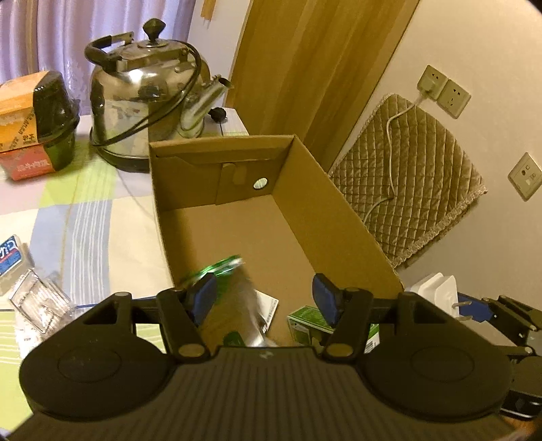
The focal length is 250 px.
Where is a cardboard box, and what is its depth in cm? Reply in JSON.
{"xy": [292, 228], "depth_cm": 41.4}
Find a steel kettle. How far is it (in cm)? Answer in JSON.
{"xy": [153, 89], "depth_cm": 31.1}
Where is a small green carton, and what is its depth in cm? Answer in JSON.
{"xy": [309, 329], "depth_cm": 25.1}
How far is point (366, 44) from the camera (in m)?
0.579
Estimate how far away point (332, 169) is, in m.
0.954
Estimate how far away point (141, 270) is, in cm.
30.2
